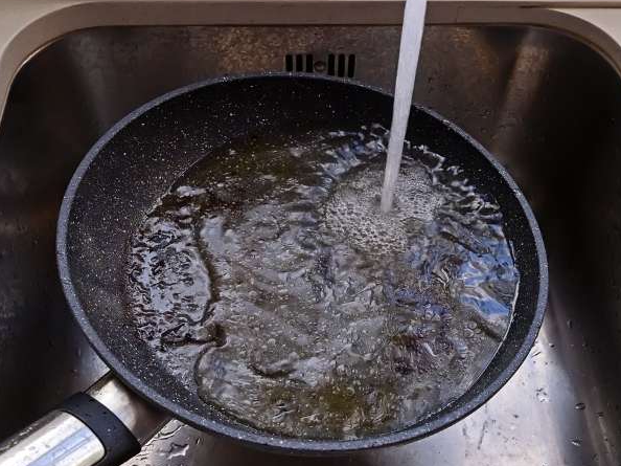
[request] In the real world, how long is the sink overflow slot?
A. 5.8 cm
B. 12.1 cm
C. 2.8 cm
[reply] A.
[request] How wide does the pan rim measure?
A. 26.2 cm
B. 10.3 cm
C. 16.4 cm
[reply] A.
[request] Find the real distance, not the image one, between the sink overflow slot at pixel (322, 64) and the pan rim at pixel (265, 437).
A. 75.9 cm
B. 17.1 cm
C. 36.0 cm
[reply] C.
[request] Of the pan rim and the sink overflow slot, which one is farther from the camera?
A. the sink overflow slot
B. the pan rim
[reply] A.
